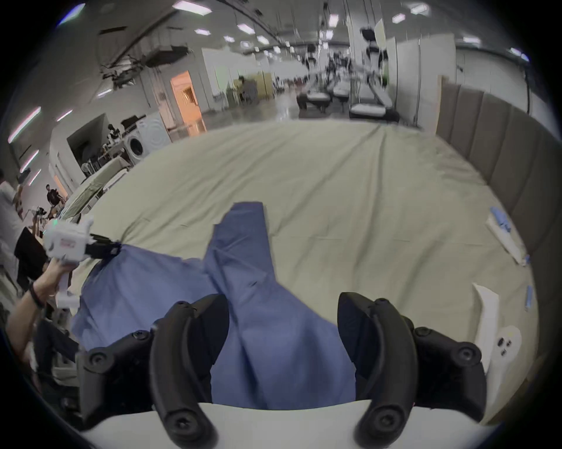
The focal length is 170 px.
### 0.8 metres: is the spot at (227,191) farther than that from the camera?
no

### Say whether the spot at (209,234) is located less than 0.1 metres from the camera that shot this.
no

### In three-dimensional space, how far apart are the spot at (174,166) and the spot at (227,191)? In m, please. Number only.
0.414

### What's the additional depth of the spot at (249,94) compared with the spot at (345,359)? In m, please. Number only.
5.041

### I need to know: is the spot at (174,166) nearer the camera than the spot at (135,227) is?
no

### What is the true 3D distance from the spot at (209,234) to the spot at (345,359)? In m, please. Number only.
0.276

